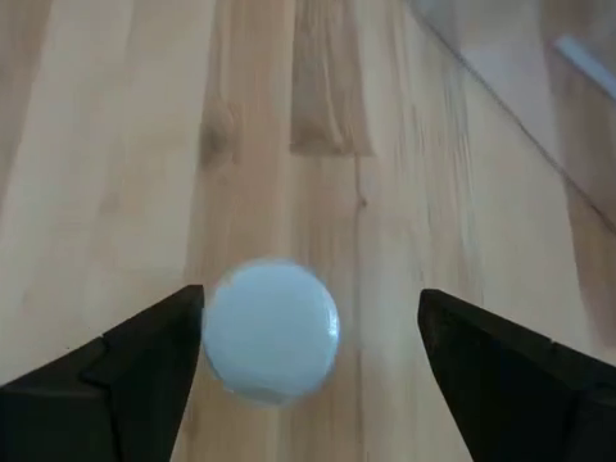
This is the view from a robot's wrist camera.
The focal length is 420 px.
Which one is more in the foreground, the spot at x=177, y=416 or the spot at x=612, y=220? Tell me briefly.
The spot at x=177, y=416 is closer to the camera.
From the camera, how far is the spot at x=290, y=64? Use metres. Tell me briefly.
Looks like 0.214 m.
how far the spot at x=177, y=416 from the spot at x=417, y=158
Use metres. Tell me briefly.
It's about 0.161 m.
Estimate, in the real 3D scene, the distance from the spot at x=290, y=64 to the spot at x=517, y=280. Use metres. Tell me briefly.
approx 0.150 m
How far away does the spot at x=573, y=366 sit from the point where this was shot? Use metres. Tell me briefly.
Depth: 0.069 m.
